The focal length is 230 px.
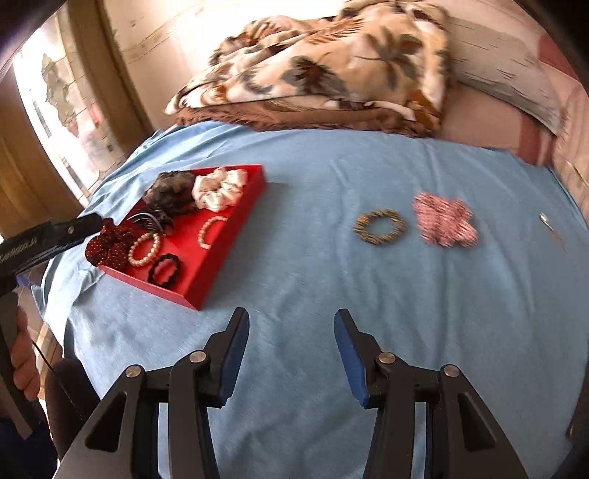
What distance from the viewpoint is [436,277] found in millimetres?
207

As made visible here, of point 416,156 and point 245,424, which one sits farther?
point 416,156

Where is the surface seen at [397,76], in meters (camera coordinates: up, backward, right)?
(0.374, -0.322, 0.224)

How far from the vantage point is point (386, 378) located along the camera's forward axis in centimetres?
6.7

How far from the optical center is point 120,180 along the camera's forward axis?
21.12 inches

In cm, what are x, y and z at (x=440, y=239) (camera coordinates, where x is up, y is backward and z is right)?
(1.9, -22.5, 17.8)

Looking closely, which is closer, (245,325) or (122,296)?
(245,325)

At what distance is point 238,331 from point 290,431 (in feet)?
0.39

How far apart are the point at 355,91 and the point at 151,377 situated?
0.54 m

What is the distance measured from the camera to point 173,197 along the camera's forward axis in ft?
1.12

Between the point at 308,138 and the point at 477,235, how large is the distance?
37.9 cm

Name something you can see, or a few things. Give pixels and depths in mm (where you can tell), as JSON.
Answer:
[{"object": "pink scrunchie", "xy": [443, 219], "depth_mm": 221}, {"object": "small metal pin", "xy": [545, 219]}, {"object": "brown patterned hair tie", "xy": [379, 227]}, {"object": "red tray", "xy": [221, 254], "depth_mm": 262}]

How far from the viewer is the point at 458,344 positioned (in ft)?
0.52

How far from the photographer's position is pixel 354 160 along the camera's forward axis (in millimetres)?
360

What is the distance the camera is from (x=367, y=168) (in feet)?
1.11

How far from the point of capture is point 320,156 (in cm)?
38.7

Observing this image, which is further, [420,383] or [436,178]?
[436,178]

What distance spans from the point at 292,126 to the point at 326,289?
0.45 m
